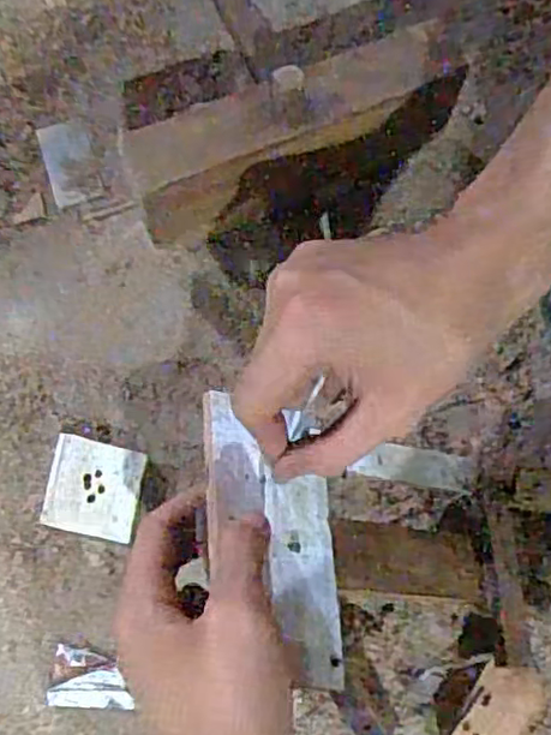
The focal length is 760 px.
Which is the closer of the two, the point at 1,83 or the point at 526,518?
the point at 526,518

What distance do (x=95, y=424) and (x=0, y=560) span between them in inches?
3.63

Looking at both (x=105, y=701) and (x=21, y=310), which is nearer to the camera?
(x=105, y=701)

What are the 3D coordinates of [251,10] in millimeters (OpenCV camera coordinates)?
(-16, -228, 491)

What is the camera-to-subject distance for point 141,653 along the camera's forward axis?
0.284m

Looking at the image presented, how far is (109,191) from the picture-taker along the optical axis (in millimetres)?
473

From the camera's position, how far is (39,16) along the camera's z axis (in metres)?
0.489

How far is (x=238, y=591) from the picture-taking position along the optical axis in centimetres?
27.8

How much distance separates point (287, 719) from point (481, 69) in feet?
1.332

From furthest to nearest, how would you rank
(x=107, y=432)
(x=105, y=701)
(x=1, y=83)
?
1. (x=1, y=83)
2. (x=107, y=432)
3. (x=105, y=701)

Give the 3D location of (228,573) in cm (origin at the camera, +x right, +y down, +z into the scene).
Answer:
(-1.8, 7.8, 28.5)

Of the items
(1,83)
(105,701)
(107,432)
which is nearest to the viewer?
(105,701)

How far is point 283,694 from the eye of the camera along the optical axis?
263 mm

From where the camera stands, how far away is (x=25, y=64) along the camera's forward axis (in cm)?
48.3

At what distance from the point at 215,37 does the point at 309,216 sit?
135 millimetres

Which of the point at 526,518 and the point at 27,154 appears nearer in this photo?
the point at 526,518

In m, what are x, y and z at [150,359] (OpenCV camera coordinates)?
(-0.074, -0.005, 0.445)

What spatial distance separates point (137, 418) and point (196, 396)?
3.7 centimetres

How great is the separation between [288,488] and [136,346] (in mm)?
148

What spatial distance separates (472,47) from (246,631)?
395 millimetres

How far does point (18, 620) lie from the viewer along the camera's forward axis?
404 millimetres

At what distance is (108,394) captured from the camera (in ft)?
1.443

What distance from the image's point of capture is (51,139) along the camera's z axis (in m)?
0.479
